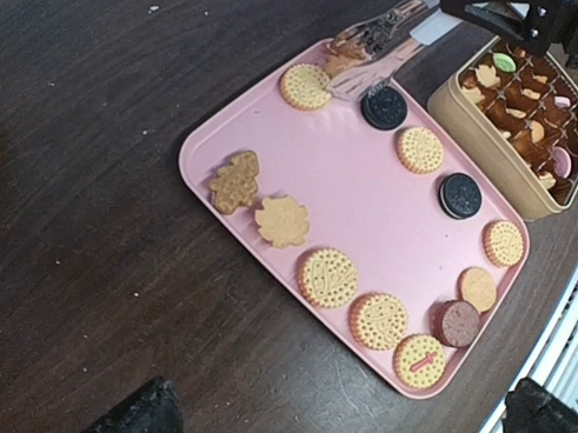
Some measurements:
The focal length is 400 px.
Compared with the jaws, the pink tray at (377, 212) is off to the right.
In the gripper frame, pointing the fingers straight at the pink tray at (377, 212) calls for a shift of 0.030 m to the right and 0.066 m down.
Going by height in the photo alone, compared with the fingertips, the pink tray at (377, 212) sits higher.
